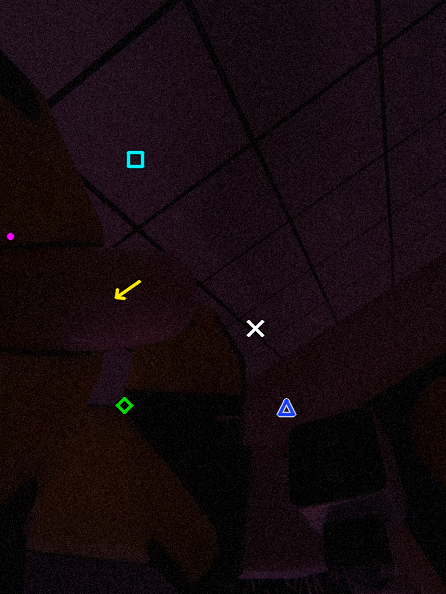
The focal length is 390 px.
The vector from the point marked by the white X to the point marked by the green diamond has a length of 29.8 cm.
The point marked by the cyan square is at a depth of 23.2 cm.
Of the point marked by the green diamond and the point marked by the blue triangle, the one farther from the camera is the point marked by the blue triangle.
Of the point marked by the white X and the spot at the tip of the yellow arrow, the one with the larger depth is the point marked by the white X.
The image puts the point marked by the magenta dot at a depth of 6.6 cm.
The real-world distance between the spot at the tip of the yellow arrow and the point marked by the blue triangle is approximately 60.9 cm.
